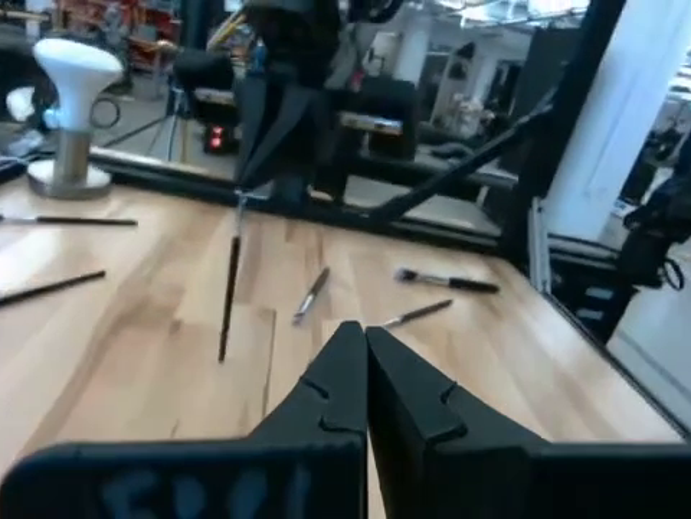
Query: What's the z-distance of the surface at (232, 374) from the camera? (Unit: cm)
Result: 34.7 centimetres.
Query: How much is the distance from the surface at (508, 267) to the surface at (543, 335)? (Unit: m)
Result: 0.207 metres.
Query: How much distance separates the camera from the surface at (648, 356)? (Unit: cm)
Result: 250.5 centimetres.
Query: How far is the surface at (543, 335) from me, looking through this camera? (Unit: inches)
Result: 21.4 inches.
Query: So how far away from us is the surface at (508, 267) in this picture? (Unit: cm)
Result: 73.5 centimetres.
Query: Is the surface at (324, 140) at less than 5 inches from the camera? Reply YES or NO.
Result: NO.
